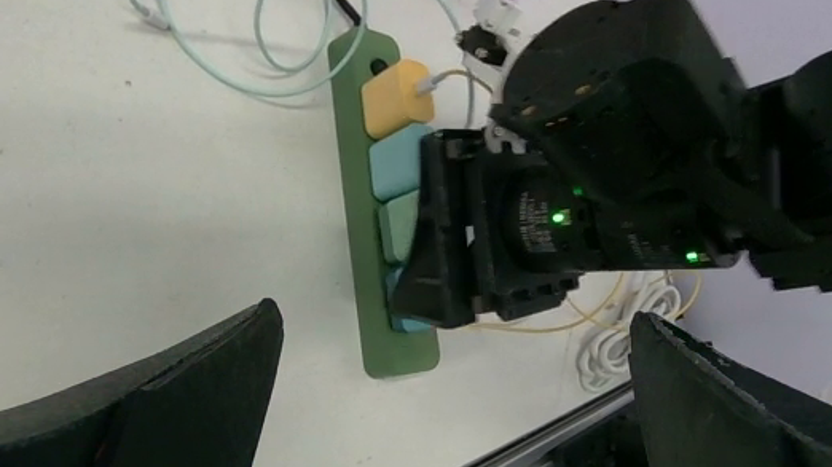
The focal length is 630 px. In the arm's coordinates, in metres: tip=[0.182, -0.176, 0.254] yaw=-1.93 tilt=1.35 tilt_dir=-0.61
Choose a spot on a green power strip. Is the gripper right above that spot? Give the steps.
Green power strip: pixel (394, 354)
Where the gripper would land: (98, 396)
Gap right in the picture ~ 0.160 m
Gap up in the picture ~ 0.042 m
Picture right, in the arm's axes = (cos(yaw), sin(yaw)) = (cos(-1.93), sin(-1.93)) = (-0.352, -0.936)
Picture up, in the arm's axes = (-sin(yaw), cos(yaw)) = (0.936, -0.352)
Move = gap right * picture right + gap up * picture up = 0.160 * (-0.352, -0.936) + 0.042 * (0.936, -0.352) = (-0.017, -0.165) m
New position = tip + move = (0.182, -0.176) + (-0.017, -0.165) = (0.165, -0.341) m
Distance to move = sqrt((-0.017)**2 + (-0.165)**2) = 0.166 m
Lined up (within 0.02 m)? 0.166 >= 0.02, so no
